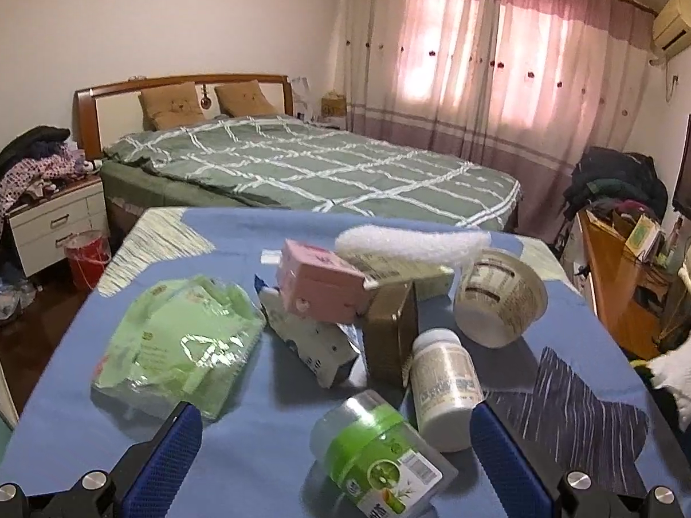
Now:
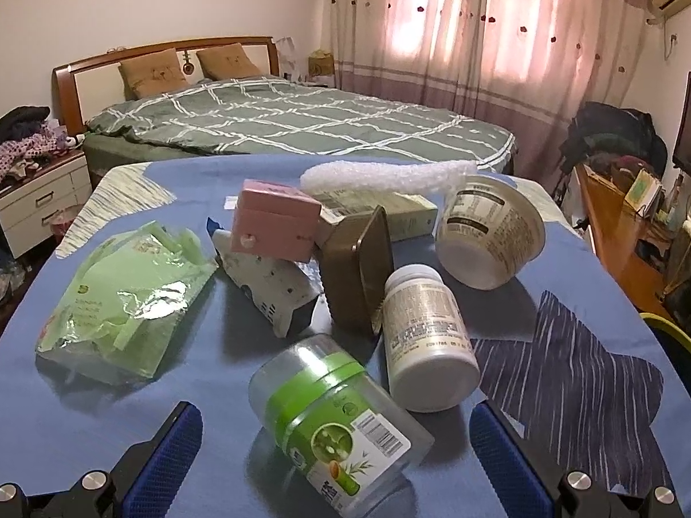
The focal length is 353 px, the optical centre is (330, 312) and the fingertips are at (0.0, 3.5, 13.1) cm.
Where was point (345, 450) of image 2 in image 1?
[394, 480]
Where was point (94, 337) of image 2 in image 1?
[163, 380]
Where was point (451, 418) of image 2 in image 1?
[466, 456]
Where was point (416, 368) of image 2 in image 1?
[442, 417]
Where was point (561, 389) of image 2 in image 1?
[557, 432]
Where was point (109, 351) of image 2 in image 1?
[177, 394]
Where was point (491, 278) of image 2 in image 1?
[501, 338]
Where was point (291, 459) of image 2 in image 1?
[346, 488]
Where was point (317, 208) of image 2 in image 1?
[361, 281]
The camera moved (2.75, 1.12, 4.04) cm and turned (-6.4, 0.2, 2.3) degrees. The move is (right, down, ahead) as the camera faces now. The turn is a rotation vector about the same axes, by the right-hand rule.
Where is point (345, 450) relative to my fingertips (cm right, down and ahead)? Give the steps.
Same point in image 1: (394, 480)
Lens distortion: too large to triangulate
Depth ~ 12.2 cm
Right of the camera ~ 0.5 cm
Down from the camera ~ 5.0 cm
Offset = (right, down, depth) - fingertips = (0.5, 5.0, 12.2) - (0.0, 3.5, 13.1) = (0.5, 1.5, -0.9) cm
Would closing now pinch that exact spot? maybe
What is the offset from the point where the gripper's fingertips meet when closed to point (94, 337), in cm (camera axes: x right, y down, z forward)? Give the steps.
Same point in image 1: (163, 380)
Lens distortion: too large to triangulate
Depth ~ 16.9 cm
Right of the camera ~ -13.5 cm
Down from the camera ~ 1.4 cm
Offset = (right, down, depth) - fingertips = (-13.5, 1.4, 16.9) - (0.0, 3.5, 13.1) = (-13.5, -2.1, 3.8) cm
Would closing now pinch that exact spot? no
